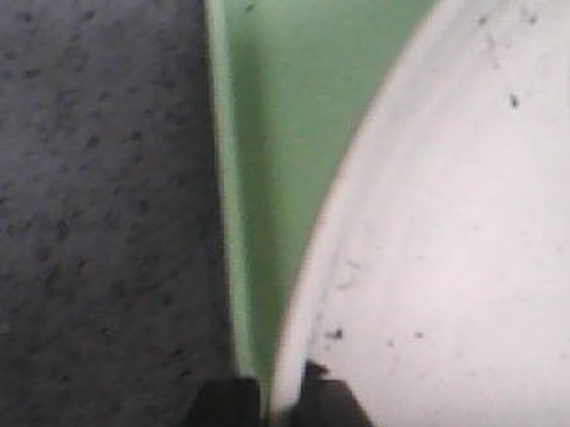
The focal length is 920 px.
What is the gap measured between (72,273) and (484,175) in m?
0.100

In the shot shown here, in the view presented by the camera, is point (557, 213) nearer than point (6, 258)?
Yes

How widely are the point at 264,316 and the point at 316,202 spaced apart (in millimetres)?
34

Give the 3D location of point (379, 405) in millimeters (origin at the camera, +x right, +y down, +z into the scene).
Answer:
(15, 30, 143)

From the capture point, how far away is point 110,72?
0.726ft

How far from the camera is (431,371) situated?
0.487 ft

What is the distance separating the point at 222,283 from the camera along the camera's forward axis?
0.727ft

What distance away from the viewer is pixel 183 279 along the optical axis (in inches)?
8.60

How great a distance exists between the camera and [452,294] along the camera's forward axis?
15.1 centimetres

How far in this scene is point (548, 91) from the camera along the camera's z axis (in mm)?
162

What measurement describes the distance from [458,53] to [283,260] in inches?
3.67

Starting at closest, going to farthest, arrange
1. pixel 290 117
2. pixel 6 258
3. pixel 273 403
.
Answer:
pixel 273 403 → pixel 6 258 → pixel 290 117

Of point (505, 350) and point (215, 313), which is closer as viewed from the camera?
point (505, 350)

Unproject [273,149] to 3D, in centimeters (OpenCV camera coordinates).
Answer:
(-0.3, -1.6, 23.3)

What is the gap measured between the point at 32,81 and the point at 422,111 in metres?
0.106

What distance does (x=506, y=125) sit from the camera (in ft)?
0.514

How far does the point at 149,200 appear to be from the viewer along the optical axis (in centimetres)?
21.9

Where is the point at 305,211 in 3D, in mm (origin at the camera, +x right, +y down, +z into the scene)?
(5, 0, 233)

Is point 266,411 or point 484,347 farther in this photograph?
point 484,347

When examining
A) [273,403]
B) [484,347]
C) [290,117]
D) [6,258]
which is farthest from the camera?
[290,117]

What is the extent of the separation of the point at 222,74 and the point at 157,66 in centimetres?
1.8

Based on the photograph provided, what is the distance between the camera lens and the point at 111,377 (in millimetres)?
208

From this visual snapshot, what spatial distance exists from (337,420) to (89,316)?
0.112 meters
